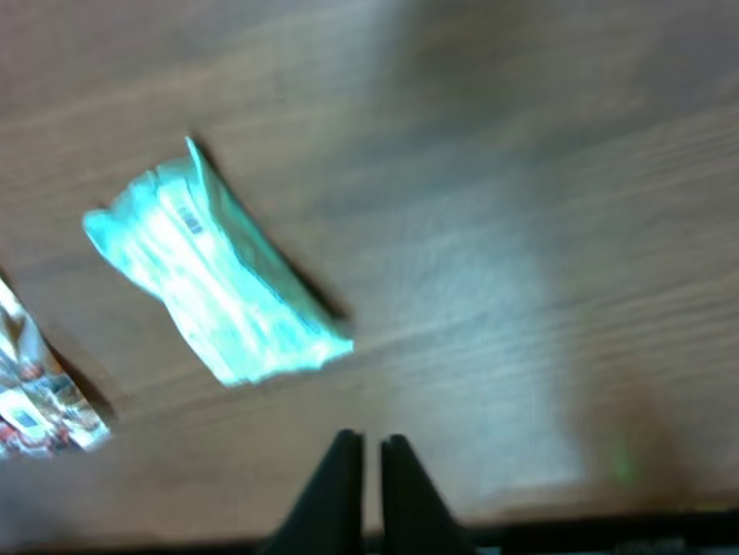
Lengthwise, the pale green packet comes in at around 12 cm.
The real width of the pale green packet is roughly 6 cm.
